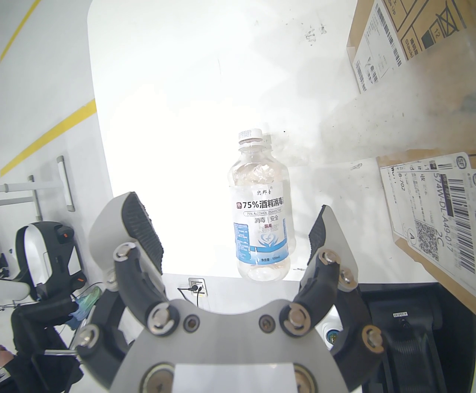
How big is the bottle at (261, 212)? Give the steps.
Actual size ≈ 17.4 cm
Opposite edges: (253, 128), (269, 281)
Apparent size = sqrt((269 - 253)^2 + (281 - 128)^2) = 154 px
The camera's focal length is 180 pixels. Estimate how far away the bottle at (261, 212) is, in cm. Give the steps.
Distance = focal length * actual size / apparent size = 180 * 17.4 / 154 = 20.3 cm
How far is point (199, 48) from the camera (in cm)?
25.2
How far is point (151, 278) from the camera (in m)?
0.082
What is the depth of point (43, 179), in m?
1.541
